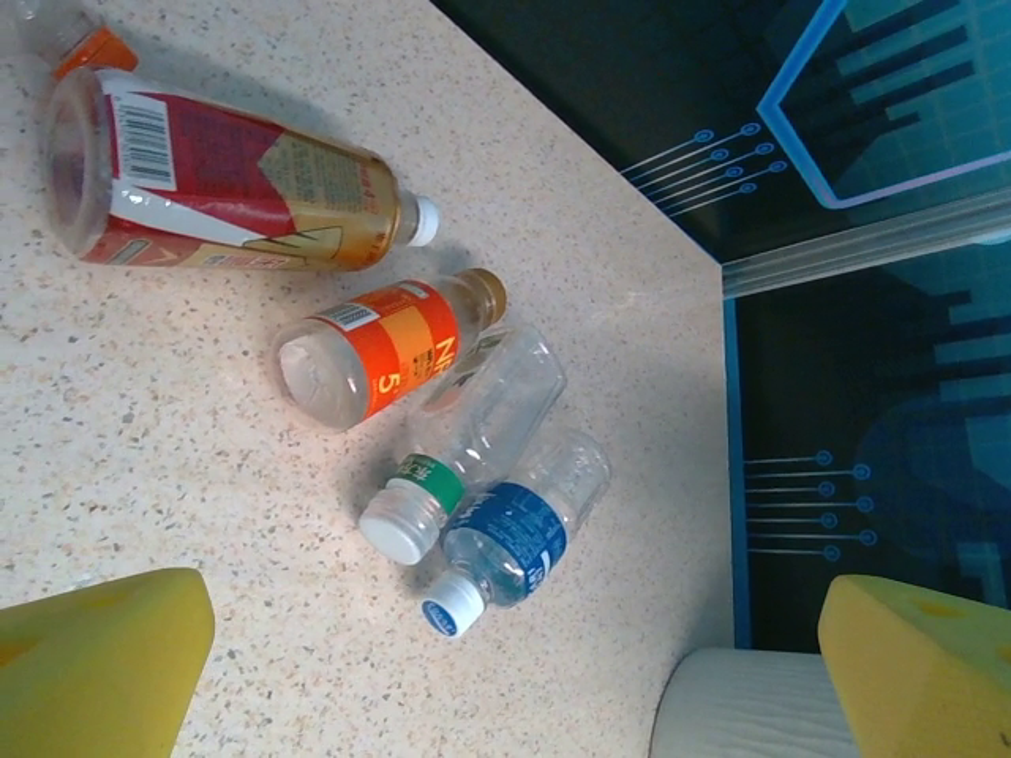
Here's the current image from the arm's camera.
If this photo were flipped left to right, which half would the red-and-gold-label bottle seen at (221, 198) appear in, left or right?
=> right
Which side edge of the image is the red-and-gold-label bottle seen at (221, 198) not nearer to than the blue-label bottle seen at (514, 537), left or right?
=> right
